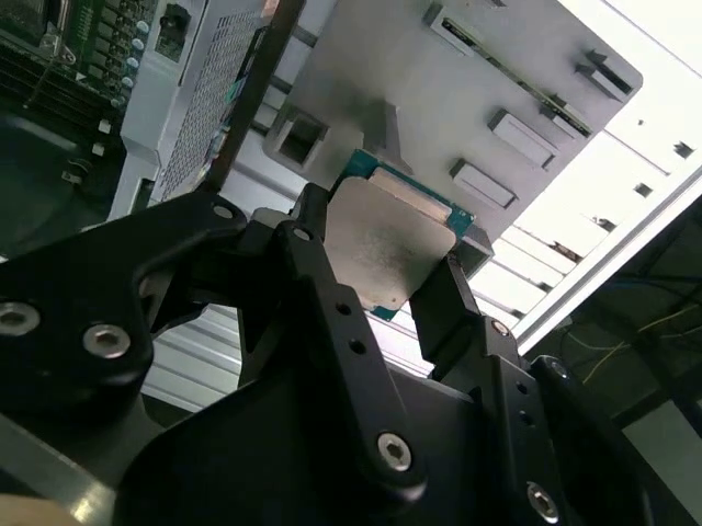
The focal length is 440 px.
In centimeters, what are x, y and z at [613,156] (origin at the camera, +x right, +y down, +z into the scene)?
(21.7, -8.6, 35.2)

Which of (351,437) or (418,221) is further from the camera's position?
(418,221)

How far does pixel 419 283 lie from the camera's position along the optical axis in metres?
0.151

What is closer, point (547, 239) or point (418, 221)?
point (418, 221)

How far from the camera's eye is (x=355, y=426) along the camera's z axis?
6.1 centimetres

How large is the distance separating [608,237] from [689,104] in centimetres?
11.9

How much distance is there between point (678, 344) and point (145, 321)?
1.854 meters

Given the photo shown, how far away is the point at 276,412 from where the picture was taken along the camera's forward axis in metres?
0.069

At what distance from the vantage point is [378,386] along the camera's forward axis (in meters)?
0.071

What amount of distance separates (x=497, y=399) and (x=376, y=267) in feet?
0.227

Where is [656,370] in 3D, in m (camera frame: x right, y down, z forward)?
(0.968, 0.348, 1.354)

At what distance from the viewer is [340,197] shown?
0.134 meters

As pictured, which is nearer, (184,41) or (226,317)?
(184,41)

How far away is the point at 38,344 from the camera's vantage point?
0.056 metres

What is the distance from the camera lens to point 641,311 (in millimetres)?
1402

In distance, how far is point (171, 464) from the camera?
5.5 centimetres

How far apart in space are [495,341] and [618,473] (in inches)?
1.47
